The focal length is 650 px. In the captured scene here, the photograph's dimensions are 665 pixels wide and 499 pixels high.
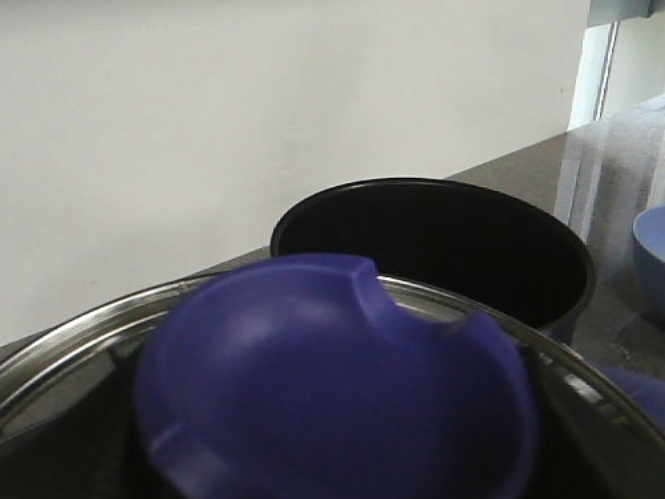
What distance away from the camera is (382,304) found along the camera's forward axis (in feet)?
0.355

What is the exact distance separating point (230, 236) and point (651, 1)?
1389 millimetres

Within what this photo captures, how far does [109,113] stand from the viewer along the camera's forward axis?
1.544 feet

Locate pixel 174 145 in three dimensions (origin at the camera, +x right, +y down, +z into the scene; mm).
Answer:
(-125, -83, 516)

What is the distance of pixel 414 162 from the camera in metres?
0.717

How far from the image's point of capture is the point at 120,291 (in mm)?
545

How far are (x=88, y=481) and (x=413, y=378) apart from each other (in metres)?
0.047

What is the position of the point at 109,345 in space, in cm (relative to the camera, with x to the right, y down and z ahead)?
(-5.7, 2.4, 17.1)

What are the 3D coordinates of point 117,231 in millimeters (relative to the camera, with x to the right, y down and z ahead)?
(-169, -14, 517)

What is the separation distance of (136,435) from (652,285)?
1.671ft

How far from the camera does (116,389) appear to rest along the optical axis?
89 mm

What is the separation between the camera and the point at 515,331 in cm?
17.9

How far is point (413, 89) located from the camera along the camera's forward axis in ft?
2.180

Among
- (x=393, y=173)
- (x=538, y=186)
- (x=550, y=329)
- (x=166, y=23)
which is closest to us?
(x=550, y=329)

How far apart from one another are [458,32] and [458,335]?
63.0 cm

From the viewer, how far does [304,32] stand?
1.800ft

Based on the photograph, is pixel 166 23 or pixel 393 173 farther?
pixel 393 173

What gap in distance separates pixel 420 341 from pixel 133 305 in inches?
3.95

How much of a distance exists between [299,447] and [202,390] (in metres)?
0.015

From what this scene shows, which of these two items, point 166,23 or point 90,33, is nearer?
point 90,33

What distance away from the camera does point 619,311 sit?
54.8cm

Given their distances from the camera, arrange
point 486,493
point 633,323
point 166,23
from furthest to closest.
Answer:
point 633,323 → point 166,23 → point 486,493

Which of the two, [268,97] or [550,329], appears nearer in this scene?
[550,329]
